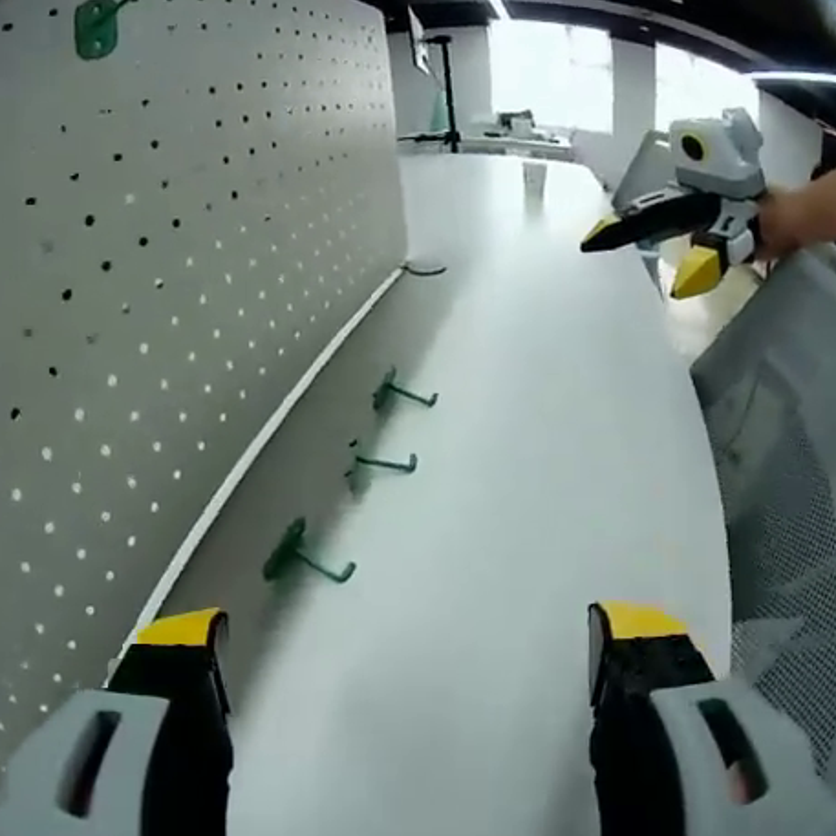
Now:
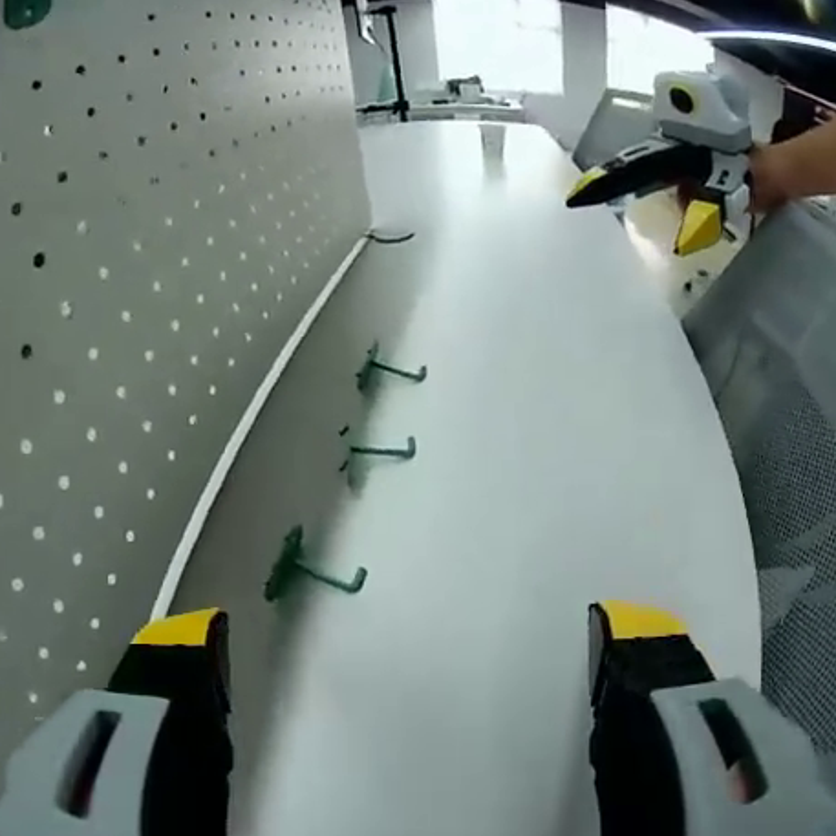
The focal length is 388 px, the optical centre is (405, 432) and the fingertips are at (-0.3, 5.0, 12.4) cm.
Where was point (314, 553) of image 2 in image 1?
[313, 545]
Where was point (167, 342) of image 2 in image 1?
[182, 373]
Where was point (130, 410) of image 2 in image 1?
[142, 431]
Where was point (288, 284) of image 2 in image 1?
[321, 308]
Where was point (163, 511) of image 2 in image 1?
[165, 523]
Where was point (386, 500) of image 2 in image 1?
[387, 506]
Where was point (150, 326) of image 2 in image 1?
[168, 356]
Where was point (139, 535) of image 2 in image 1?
[140, 541]
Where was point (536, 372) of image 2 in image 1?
[542, 404]
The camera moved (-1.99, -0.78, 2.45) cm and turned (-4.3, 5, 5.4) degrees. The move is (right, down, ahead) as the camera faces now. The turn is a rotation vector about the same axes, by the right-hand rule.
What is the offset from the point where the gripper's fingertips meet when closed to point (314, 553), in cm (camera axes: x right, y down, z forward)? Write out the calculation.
In image 1: (313, 545)
Lens distortion: small
Corrected for the turn = (313, 545) rotated by (4.3, -5, -5.4) degrees = (288, 526)
Shift in y = 526 - 553 = -27 px
Pixels from centre = 526 - 432 = 94 px
Depth = (focal length * move down - pixels from centre * move ahead) / shift = (388 * (-0.78) - 94 * 2.45) / (-27) = (-302.64 - 230.3) / (-27) = -532.94 / (-27) = 19.7 cm
Right of the camera ≈ -4.9 cm
Down from the camera ≈ 6.5 cm
Offset = (right, down, depth) - fingertips = (-4.9, 6.5, 19.7) - (-0.3, 5.0, 12.4) = (-4.6, 1.5, 7.3) cm
Would the fingertips close on that exact spot? no
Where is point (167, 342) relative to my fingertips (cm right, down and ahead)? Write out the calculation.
In image 1: (182, 373)
Lens distortion: too large to triangulate
Depth by eye ≈ 17.5 cm
Right of the camera ≈ -12.7 cm
Down from the camera ≈ -4.8 cm
Offset = (right, down, depth) - fingertips = (-12.7, -4.8, 17.5) - (-0.3, 5.0, 12.4) = (-12.4, -9.8, 5.1) cm
Would the fingertips close on that exact spot? no
